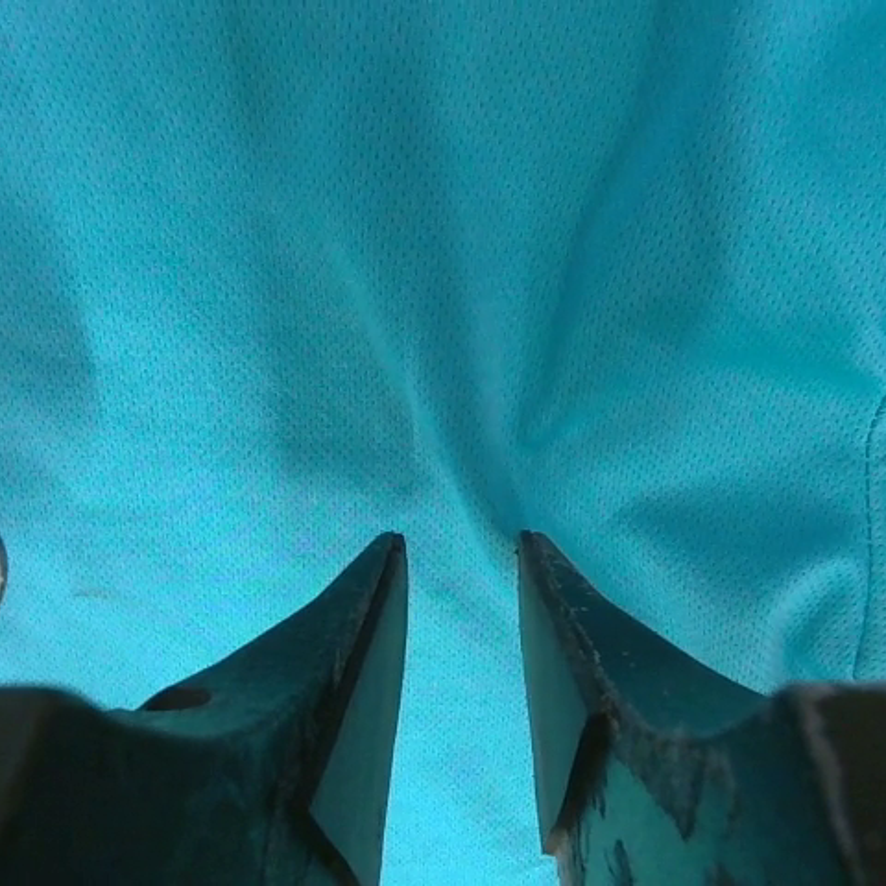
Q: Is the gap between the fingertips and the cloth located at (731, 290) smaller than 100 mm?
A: Yep
